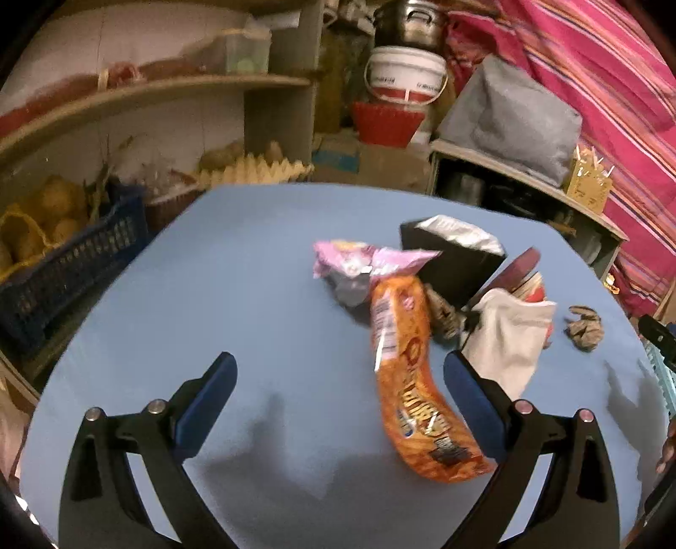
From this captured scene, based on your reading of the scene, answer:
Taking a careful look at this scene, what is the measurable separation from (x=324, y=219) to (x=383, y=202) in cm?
11.0

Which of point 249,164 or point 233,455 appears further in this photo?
point 249,164

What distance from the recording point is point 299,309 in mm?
212

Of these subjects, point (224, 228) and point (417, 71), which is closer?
point (224, 228)

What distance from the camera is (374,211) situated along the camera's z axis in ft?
1.184

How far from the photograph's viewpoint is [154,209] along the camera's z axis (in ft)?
1.249

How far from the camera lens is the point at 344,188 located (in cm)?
41.7

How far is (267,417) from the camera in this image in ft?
0.456

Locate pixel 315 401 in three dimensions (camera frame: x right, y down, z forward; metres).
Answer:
(-0.014, 0.078, 0.150)

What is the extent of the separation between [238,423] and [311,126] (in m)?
0.744

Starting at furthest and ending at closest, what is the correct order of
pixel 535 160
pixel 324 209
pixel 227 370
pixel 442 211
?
pixel 535 160
pixel 442 211
pixel 324 209
pixel 227 370

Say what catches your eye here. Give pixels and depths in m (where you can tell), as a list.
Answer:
- brown crumpled paper [585,327]
- pink wrapper [359,264]: 0.177 m
- white crumpled bag [511,338]: 0.145 m
- blue table [254,275]: 0.242 m
- orange snack wrapper [416,380]: 0.138 m
- dark box [456,262]: 0.185 m

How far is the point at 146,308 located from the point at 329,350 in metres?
0.176

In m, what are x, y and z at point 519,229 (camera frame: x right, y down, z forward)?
(0.331, -0.088, 0.386)

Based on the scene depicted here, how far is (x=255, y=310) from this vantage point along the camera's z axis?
208mm

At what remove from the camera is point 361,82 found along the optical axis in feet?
2.634

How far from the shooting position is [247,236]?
11.67 inches

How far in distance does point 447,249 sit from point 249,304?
0.167 meters
